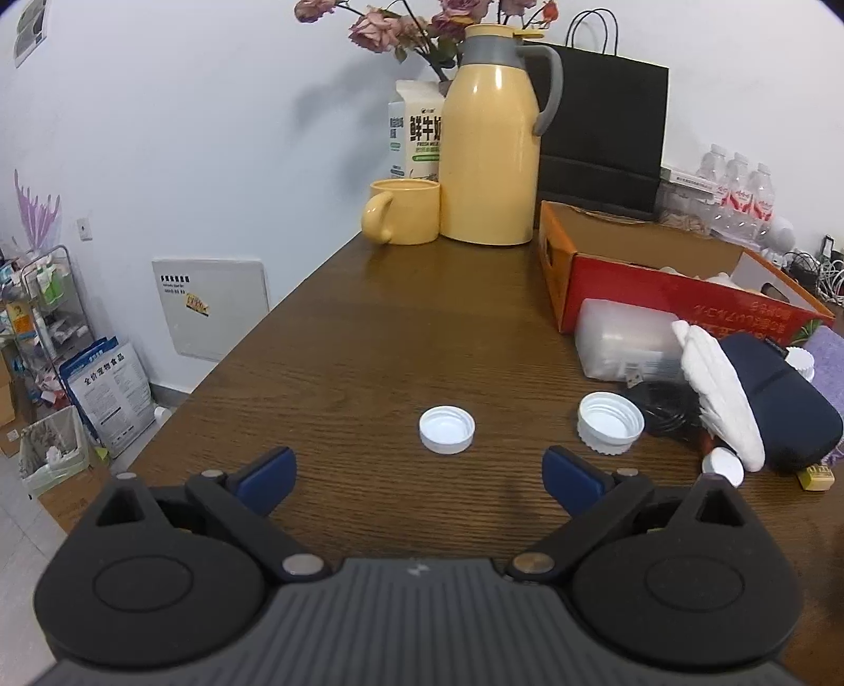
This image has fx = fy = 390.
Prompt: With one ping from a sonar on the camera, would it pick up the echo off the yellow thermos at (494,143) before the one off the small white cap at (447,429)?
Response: no

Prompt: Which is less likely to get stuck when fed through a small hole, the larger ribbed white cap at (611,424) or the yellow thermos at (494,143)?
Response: the larger ribbed white cap

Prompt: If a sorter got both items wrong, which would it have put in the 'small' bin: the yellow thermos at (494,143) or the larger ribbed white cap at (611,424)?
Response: the yellow thermos

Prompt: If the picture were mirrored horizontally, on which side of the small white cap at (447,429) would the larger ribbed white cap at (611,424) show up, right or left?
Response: left

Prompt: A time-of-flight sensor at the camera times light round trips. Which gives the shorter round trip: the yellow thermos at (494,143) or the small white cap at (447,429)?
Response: the small white cap

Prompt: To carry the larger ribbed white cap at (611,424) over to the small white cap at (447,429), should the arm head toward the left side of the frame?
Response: yes

